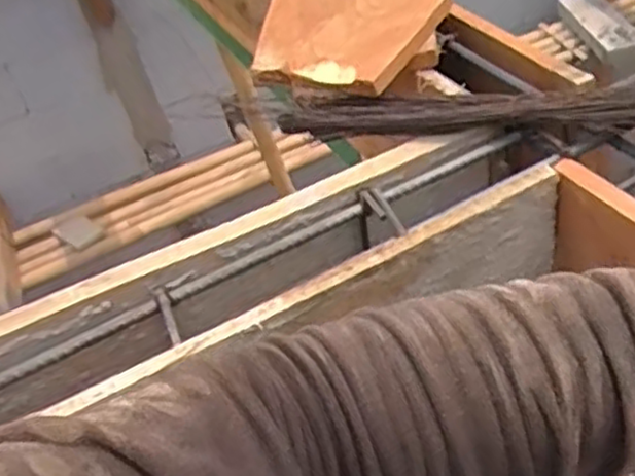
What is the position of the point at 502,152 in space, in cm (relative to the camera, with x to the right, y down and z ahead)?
(15.4, -7.1, 62.1)

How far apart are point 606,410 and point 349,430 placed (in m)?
0.102

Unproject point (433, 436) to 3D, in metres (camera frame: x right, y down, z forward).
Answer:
(0.046, 0.078, 0.301)

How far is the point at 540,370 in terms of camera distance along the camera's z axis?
29.8cm

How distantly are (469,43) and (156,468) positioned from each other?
0.623 meters

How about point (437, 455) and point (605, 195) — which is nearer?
point (437, 455)

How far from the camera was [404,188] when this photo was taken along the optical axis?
23.05 inches

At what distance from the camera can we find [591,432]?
0.978 ft

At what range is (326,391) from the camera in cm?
30.5

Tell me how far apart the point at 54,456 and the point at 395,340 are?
0.418 feet

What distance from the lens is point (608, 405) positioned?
29.4 centimetres

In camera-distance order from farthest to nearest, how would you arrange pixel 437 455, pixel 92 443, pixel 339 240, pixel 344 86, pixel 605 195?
pixel 344 86 → pixel 339 240 → pixel 605 195 → pixel 437 455 → pixel 92 443

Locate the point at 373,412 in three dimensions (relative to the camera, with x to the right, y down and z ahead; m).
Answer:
(0.022, 0.068, 0.301)

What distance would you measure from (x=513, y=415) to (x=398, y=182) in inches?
12.21

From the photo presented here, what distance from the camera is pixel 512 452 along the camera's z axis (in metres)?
0.303

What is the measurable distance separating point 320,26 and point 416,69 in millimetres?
107

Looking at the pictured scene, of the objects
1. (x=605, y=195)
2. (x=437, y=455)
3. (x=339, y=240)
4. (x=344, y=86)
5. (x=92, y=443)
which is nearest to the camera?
(x=92, y=443)

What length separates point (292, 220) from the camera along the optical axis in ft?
1.869

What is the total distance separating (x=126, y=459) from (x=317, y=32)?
537 mm

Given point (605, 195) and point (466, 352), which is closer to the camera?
point (466, 352)

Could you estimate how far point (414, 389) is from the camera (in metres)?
0.302

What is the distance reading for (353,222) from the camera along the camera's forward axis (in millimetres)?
577

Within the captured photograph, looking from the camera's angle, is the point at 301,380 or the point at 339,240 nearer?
the point at 301,380
